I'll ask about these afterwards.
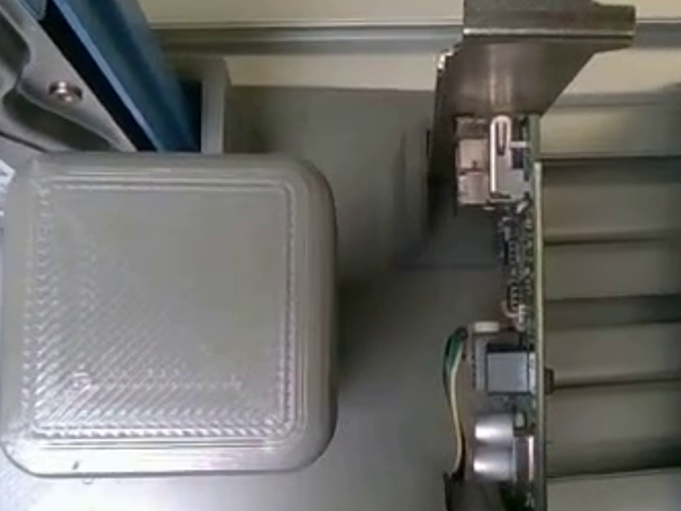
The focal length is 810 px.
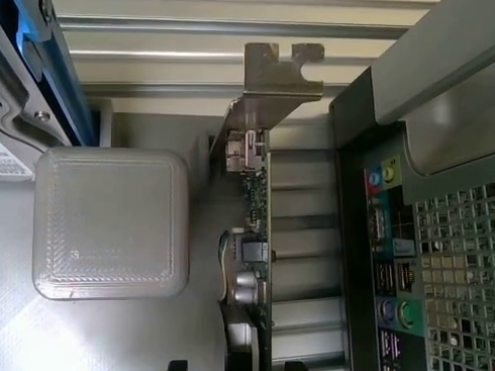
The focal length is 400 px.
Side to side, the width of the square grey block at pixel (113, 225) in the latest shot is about three centimetres.
